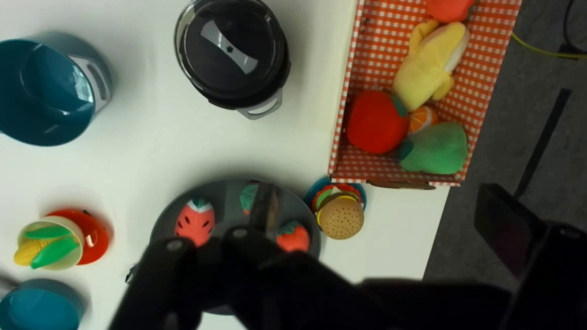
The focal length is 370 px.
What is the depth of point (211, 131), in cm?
51.1
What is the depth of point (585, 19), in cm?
136.5
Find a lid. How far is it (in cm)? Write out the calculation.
Pixel: (231, 44)
Edge pixels: (177, 55), (282, 32)
Apparent size = √((282 − 177)² + (55 − 32)²) = 107 px
Actual size ≈ 11.1 cm
Distance = focal length × actual size / apparent size = 370 × 11.1 / 107 = 38.4 cm
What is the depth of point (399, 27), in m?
0.481
